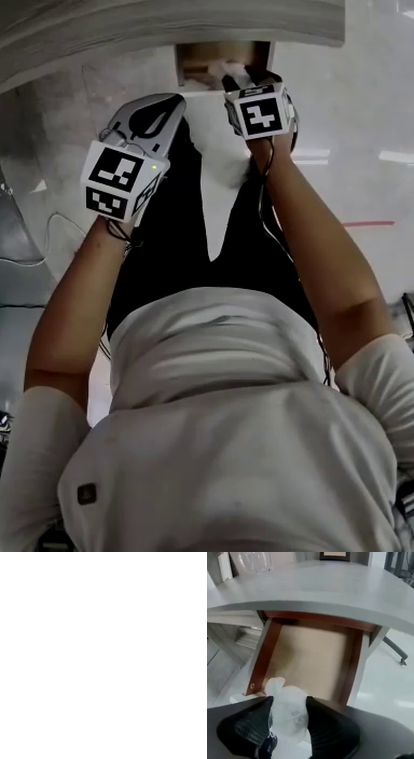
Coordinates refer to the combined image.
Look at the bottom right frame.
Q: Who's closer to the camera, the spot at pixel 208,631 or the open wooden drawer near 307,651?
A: the open wooden drawer near 307,651
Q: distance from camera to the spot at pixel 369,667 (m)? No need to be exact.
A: roughly 0.65 m
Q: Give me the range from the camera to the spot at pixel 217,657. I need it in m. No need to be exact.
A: roughly 0.60 m
